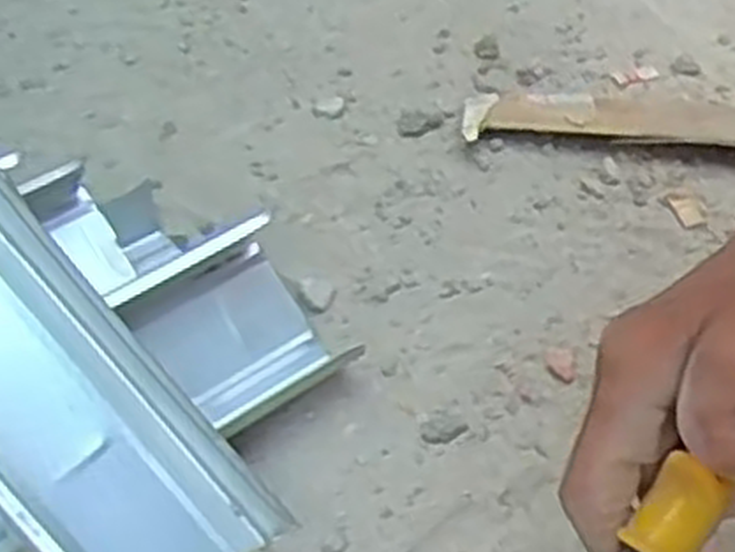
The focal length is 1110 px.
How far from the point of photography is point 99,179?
2.046 ft

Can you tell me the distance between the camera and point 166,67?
27.83 inches

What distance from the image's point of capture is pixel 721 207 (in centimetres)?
61.0

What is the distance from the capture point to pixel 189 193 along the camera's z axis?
0.617 meters

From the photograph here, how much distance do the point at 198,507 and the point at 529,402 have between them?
0.521ft

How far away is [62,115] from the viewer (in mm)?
672

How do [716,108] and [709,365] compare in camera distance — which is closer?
[709,365]

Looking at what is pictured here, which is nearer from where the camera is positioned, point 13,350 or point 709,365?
point 709,365

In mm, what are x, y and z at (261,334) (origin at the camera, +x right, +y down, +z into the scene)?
(-49, 27, 521)

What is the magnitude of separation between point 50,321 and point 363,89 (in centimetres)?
30.5

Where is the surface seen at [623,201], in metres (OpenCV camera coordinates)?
(0.142, -0.041, 0.614)

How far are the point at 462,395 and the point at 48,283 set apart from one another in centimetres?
19.1

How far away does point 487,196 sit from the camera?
61.7 centimetres

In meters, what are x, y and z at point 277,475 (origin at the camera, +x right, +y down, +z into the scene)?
(-0.039, 0.086, 0.480)

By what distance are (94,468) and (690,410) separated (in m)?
0.238

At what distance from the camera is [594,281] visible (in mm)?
570

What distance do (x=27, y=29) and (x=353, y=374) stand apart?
0.376 metres

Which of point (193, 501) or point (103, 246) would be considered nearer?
point (193, 501)

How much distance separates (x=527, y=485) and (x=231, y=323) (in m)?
0.153

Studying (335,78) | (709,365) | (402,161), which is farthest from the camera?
(335,78)

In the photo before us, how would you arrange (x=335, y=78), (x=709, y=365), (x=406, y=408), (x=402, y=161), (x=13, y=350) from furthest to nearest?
(x=335, y=78) > (x=402, y=161) > (x=406, y=408) > (x=13, y=350) > (x=709, y=365)

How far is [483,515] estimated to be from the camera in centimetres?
46.3

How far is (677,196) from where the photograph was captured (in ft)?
2.022
